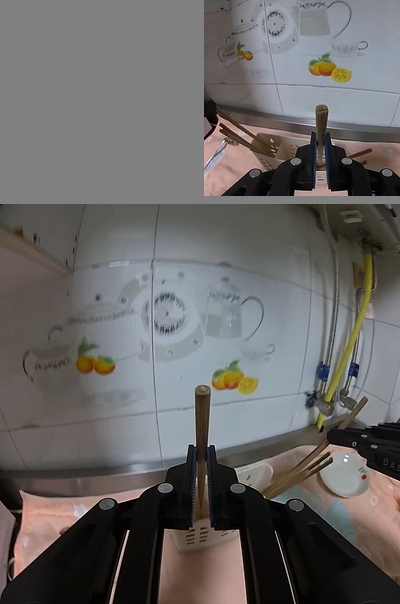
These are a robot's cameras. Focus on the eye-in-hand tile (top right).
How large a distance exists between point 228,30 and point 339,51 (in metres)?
0.330

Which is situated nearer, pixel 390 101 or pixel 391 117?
pixel 390 101

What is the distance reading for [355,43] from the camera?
238 mm

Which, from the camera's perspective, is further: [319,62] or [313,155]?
[319,62]

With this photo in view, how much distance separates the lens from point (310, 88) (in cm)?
33.4

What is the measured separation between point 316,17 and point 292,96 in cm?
21.5

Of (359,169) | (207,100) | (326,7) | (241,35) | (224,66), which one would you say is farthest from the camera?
(224,66)

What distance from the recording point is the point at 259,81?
1.237ft

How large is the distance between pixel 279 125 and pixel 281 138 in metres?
0.105

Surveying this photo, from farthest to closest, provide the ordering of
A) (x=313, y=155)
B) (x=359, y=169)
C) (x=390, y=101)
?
(x=390, y=101) > (x=313, y=155) > (x=359, y=169)

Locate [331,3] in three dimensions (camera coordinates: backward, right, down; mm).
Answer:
(-210, 51, -191)

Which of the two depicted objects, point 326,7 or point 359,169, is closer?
point 359,169

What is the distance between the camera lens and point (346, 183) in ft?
0.186

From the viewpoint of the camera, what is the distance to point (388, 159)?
1.031ft

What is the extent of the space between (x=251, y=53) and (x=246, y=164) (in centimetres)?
35.6

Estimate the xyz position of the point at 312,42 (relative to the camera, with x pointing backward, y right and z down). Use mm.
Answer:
(-269, 21, -121)

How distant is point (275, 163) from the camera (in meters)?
0.265

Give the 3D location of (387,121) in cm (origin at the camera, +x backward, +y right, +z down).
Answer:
(-30.3, 23.4, 6.5)

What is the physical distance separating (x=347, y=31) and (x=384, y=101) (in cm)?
18.8

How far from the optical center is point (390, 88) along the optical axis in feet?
0.840

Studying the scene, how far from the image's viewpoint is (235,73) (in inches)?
15.66

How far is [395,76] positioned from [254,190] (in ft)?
1.027

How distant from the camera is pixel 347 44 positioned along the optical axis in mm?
245
